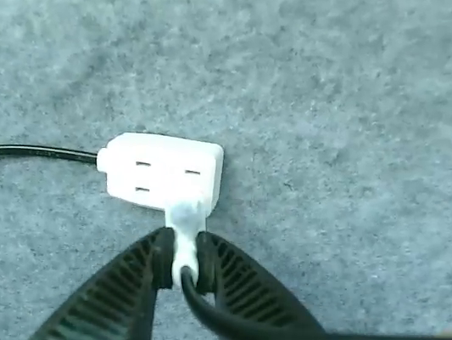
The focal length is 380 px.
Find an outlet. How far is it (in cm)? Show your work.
Pixel: (147, 167)
Edge pixels: (154, 208), (163, 135)
Size in pixels = sqrt((163 - 154)**2 + (208 - 135)**2) = 74 px
Actual size ~ 3.3 cm
Distance from the camera = focal length * actual size / size in pixels = 380 * 3.3 / 74 = 16.9 cm
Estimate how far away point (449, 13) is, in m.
0.147
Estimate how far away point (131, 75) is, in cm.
16.8
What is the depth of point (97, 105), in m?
0.175
